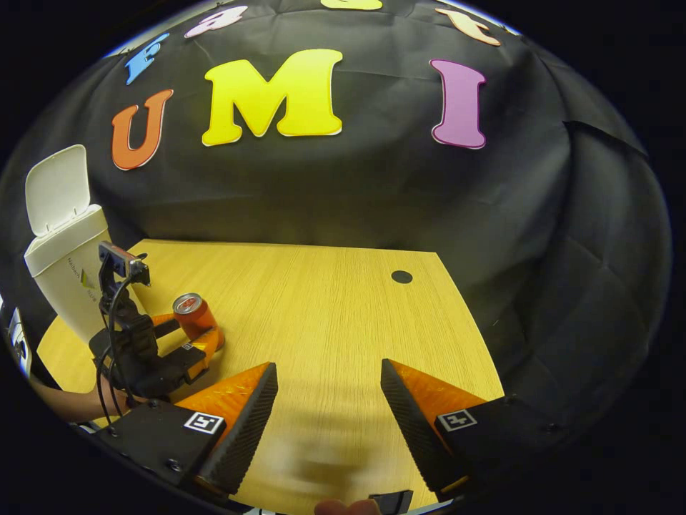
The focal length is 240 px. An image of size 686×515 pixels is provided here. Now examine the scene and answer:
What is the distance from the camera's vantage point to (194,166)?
0.46m

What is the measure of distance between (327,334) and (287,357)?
0.286ft

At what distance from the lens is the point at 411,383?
107 mm

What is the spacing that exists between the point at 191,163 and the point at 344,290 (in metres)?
0.54

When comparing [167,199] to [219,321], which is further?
[167,199]

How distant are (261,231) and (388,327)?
0.44m

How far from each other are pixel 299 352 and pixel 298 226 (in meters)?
0.38

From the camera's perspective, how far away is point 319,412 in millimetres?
247

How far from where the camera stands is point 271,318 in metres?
0.41

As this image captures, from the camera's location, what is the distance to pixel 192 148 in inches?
16.87

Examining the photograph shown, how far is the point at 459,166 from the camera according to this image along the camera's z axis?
18.94 inches

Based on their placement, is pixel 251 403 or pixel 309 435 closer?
pixel 251 403

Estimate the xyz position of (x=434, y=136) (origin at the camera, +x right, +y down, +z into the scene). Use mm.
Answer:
(219, -323, 436)

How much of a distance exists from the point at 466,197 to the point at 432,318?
37.5 centimetres

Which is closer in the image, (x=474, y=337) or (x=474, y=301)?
(x=474, y=337)

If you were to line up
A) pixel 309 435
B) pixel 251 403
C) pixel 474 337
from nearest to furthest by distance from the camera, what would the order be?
1. pixel 251 403
2. pixel 309 435
3. pixel 474 337

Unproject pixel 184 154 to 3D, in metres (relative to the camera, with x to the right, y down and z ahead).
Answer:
(-0.412, -0.314, 0.436)

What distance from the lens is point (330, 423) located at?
0.23 metres

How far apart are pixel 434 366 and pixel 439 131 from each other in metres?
0.56

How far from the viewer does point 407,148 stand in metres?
0.46

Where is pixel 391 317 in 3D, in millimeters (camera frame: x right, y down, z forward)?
(97, 133, 431)

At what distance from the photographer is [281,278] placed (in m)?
0.52

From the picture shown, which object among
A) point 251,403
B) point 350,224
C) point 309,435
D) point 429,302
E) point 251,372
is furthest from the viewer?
point 350,224
